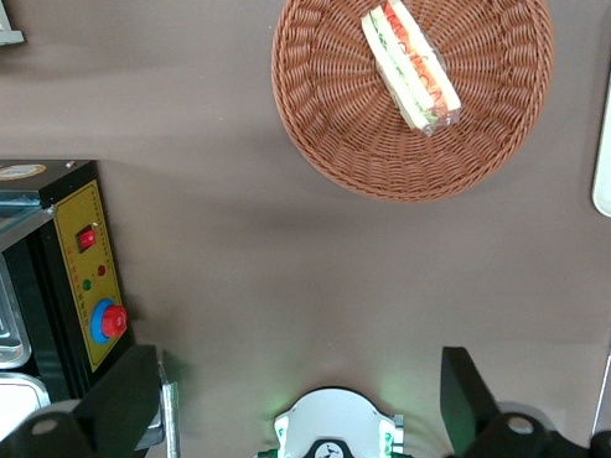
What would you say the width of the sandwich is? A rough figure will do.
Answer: 0.05 m
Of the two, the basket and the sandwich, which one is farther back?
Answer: the basket
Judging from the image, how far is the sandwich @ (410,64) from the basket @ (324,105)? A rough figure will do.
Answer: 0.13 m
